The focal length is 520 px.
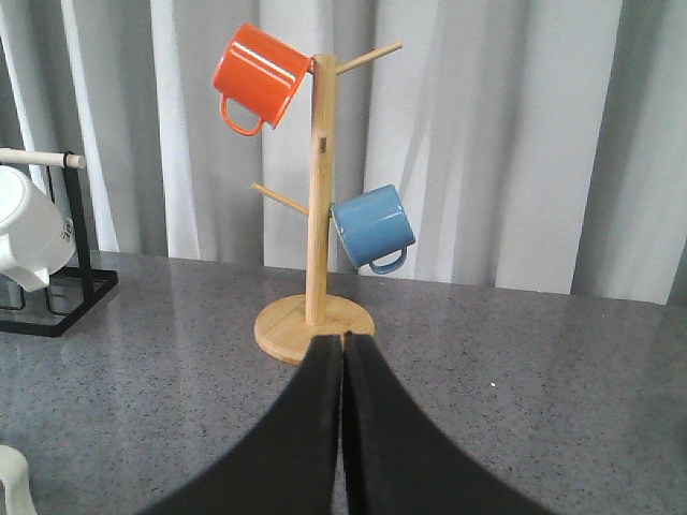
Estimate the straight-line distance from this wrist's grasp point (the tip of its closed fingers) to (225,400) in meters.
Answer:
0.386

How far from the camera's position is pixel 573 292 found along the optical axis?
701mm

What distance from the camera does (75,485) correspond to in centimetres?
38.4

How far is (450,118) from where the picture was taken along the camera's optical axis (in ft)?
2.028

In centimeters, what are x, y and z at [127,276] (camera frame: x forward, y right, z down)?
(67.8, -28.2, 3.8)

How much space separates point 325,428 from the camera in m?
0.077

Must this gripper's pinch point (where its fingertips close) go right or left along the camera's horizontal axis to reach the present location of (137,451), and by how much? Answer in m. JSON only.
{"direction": "left", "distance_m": 0.165}

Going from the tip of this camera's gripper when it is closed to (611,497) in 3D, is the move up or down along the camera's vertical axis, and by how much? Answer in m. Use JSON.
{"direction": "down", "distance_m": 0.156}

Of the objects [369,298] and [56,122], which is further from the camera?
[56,122]

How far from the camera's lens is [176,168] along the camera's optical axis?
0.692 m

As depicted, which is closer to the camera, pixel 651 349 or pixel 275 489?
pixel 275 489

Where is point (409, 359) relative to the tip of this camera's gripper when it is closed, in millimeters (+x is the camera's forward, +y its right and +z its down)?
(423, 63, 85)

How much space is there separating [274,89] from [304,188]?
0.240 meters

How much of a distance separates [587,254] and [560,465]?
0.334m

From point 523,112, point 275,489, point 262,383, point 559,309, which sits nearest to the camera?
point 275,489

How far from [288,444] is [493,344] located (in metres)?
0.533

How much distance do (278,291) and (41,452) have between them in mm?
309

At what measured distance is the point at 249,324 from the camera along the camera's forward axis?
1.930 ft

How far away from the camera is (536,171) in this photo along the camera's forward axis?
2.062 ft

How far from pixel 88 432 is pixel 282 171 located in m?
0.384

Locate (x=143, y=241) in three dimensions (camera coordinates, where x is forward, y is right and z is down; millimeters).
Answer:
(776, -300, -6)

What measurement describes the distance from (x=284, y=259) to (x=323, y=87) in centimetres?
31.4

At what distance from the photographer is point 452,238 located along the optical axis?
684 millimetres

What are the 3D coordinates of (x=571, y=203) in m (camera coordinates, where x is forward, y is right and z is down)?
(0.636, 0.270, -0.052)

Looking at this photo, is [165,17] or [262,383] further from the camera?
[165,17]

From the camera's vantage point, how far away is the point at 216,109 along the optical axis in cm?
68.8

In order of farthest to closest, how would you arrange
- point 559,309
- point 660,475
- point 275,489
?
point 559,309
point 660,475
point 275,489
